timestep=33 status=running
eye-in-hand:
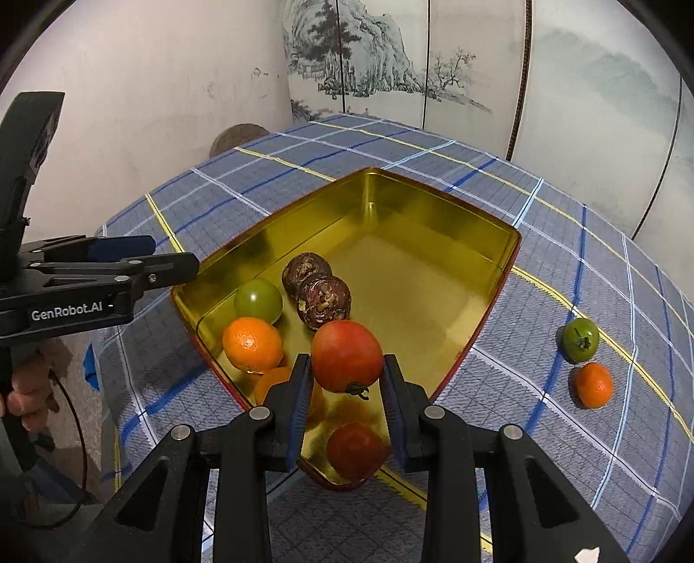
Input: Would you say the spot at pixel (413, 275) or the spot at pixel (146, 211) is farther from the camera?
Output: The spot at pixel (146, 211).
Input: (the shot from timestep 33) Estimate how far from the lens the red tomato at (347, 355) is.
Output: 10.3 cm.
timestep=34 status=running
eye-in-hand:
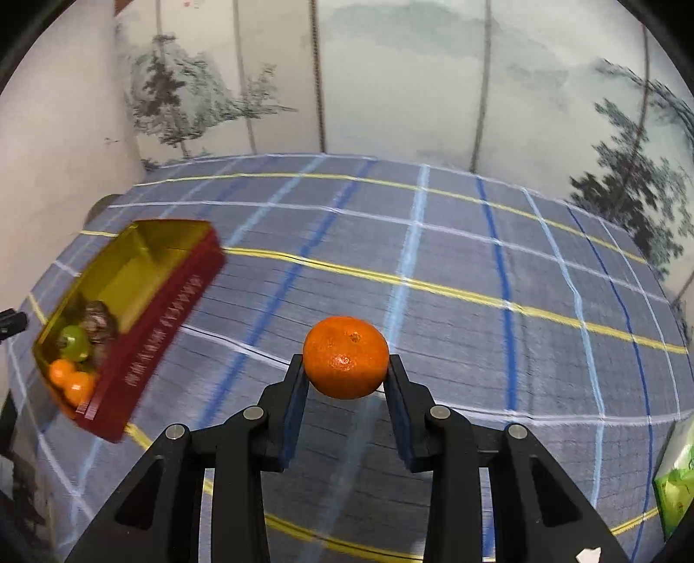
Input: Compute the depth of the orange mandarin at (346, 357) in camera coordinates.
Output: 9.9 cm.
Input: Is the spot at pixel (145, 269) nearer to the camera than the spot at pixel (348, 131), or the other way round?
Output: The spot at pixel (145, 269).
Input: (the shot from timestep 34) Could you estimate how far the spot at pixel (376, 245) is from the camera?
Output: 28.2 cm.
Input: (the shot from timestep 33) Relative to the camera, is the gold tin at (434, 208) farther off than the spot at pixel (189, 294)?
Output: Yes.
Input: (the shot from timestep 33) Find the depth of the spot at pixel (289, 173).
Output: 37.2 cm.
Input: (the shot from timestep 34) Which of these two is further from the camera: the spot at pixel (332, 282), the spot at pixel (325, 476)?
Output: The spot at pixel (332, 282).
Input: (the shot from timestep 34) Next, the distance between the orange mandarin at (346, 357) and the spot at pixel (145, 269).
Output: 31.9 cm.
